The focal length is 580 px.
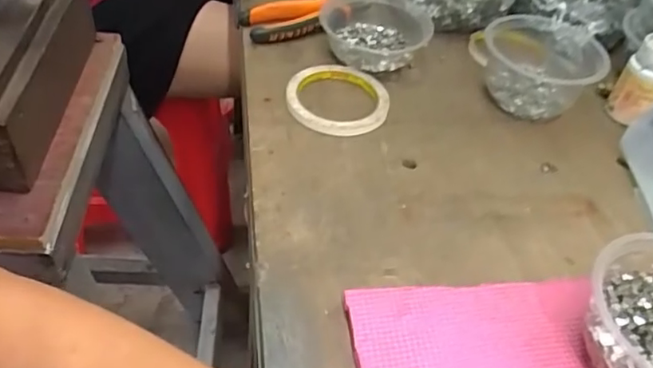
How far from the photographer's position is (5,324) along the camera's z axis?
0.300 m

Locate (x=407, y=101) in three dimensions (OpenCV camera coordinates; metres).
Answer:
(0.080, -0.081, 0.568)

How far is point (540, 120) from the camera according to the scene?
0.565m

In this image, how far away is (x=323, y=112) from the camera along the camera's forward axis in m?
0.539

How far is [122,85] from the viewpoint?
2.261ft

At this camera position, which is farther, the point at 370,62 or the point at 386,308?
the point at 370,62

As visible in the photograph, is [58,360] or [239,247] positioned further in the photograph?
[239,247]

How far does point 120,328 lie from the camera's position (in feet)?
1.049

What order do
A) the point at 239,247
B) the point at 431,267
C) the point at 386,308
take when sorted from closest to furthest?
the point at 386,308 < the point at 431,267 < the point at 239,247

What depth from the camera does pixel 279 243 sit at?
43.2 cm

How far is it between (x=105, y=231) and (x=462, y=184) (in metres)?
0.911

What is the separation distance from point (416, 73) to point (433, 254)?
0.764 ft

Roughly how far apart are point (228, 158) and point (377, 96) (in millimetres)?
951

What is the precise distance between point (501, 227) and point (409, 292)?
0.115 metres

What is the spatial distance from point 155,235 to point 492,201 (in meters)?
0.613

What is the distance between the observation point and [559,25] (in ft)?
2.117

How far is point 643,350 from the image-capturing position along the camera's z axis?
1.134 ft

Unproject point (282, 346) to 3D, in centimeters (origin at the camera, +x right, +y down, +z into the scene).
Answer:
(-2.9, 10.7, 38.2)

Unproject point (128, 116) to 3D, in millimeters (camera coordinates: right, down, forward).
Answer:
(-242, -82, 704)

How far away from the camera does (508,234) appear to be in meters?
0.463

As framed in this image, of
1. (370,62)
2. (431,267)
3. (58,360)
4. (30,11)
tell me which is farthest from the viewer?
(370,62)

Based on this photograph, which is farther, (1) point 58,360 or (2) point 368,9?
(2) point 368,9

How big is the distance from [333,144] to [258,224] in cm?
11.7
